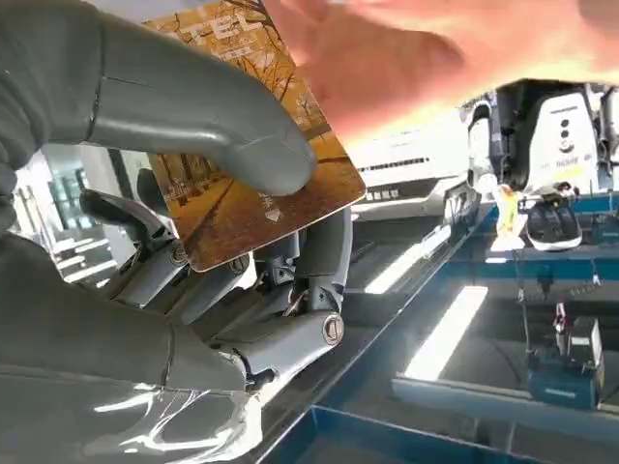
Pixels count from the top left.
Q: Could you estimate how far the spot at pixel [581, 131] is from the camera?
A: 1.61 m.
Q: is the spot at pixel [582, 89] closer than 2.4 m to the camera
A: Yep.
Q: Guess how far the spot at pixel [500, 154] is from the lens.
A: 1.73 m.
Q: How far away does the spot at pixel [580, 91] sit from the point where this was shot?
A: 1.58 m.
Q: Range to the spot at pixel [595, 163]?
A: 1.64 m.
